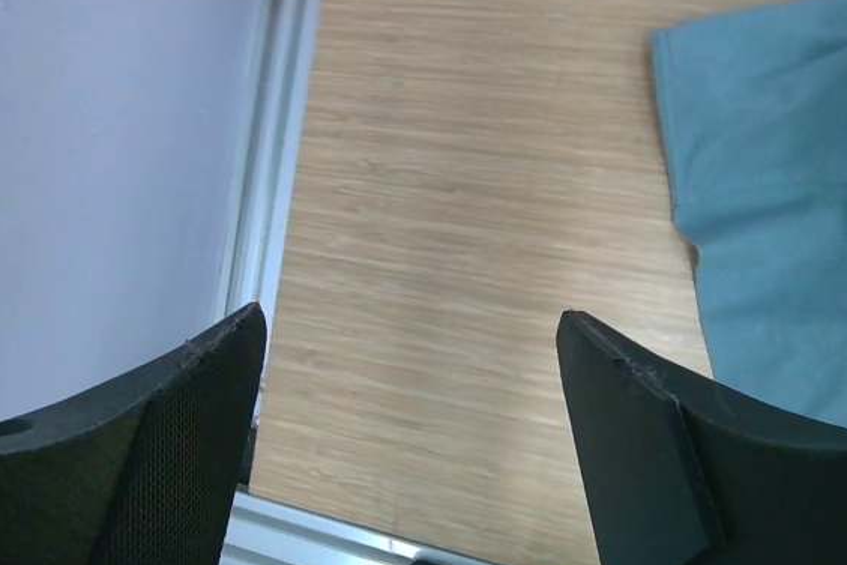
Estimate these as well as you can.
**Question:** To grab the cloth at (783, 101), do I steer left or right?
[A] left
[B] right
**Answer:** B

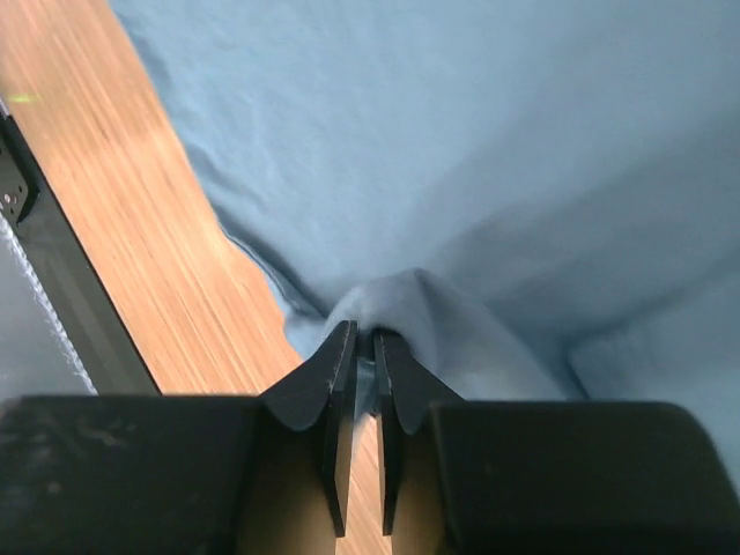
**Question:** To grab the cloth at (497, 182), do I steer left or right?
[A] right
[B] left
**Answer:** A

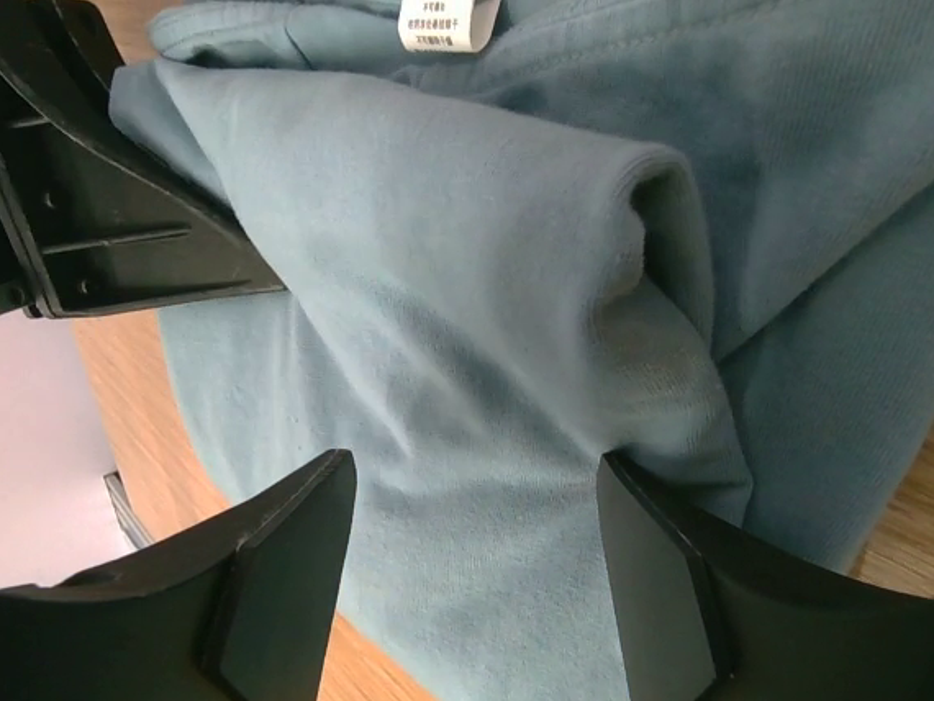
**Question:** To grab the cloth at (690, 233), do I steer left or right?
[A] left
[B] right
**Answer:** B

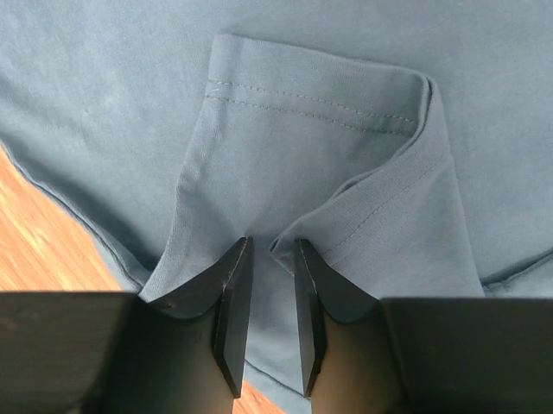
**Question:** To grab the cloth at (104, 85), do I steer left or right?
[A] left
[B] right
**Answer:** A

